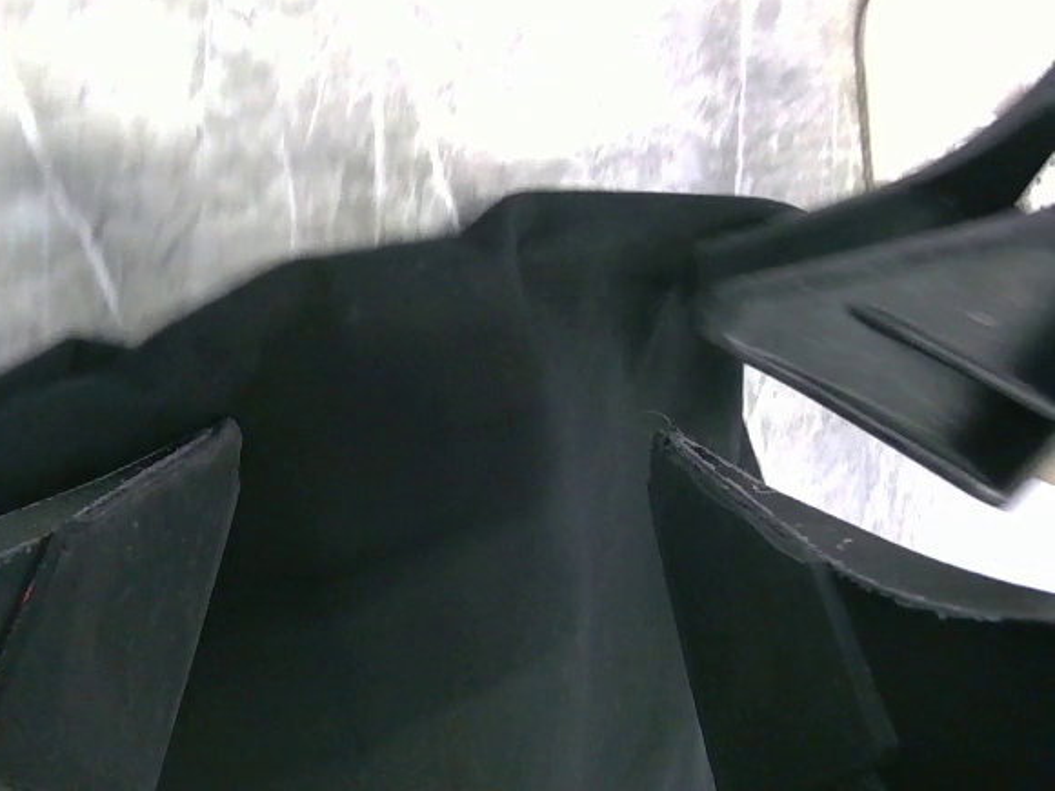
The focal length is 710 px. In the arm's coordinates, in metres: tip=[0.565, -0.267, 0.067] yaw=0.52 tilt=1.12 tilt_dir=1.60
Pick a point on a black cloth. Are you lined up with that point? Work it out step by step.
Black cloth: at (462, 600)
Spot straight below the gripper: (351, 434)
Offset right in the picture ≈ 0.034 m
Offset up in the picture ≈ -0.046 m
Picture right, in the arm's axes = (cos(yaw), sin(yaw)) = (cos(0.52), sin(0.52)) = (0.868, 0.497)
Picture up, in the arm's axes = (-sin(yaw), cos(yaw)) = (-0.497, 0.868)
Move = offset right * picture right + offset up * picture up = 0.034 * (0.868, 0.497) + (-0.046) * (-0.497, 0.868) = (0.052, -0.023) m
Target = tip + move = (0.565, -0.267) + (0.052, -0.023) = (0.617, -0.290) m
Length of the move = sqrt(0.052^2 + (-0.023)^2) = 0.057 m
Lined up (within 0.02 m)? 0.057 >= 0.02, so no
